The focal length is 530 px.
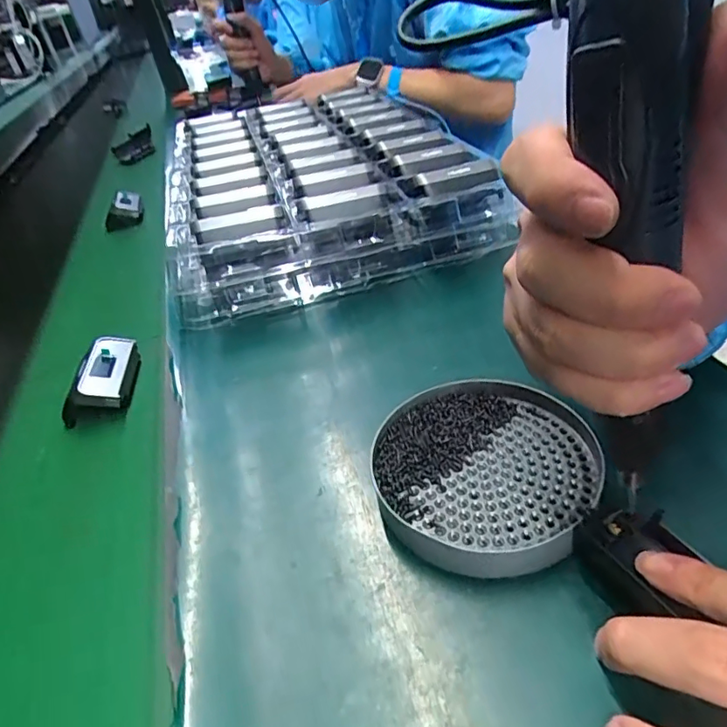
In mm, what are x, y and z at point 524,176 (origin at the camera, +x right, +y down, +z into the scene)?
(53, -61, 174)

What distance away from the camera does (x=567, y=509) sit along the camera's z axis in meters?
0.25

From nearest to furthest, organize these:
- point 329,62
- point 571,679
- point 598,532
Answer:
1. point 571,679
2. point 598,532
3. point 329,62

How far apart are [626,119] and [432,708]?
0.22 m

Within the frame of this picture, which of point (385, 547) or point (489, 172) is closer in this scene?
point (385, 547)

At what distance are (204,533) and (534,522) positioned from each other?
167 mm

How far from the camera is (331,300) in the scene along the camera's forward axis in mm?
454

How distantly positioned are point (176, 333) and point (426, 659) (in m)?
0.33

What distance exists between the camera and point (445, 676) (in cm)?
21.1

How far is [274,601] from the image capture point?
243mm

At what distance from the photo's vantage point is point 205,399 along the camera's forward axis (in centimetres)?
37.2

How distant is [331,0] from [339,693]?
110.3 cm

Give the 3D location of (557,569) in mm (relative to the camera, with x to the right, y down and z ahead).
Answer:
(88, 93, 238)

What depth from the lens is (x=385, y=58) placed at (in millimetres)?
876

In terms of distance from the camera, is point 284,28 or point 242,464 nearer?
point 242,464

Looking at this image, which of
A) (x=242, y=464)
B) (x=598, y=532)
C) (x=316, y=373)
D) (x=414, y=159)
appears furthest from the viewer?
(x=414, y=159)

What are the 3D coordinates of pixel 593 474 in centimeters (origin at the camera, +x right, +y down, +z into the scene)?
(11.5, 5.5, 26.3)

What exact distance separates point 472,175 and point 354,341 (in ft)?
0.56

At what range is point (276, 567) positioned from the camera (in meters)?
0.26

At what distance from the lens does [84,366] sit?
15.69 inches

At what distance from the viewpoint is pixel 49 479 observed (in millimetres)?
341

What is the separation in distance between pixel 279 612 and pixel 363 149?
46.6 cm

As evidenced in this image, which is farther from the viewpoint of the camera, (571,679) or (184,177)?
(184,177)
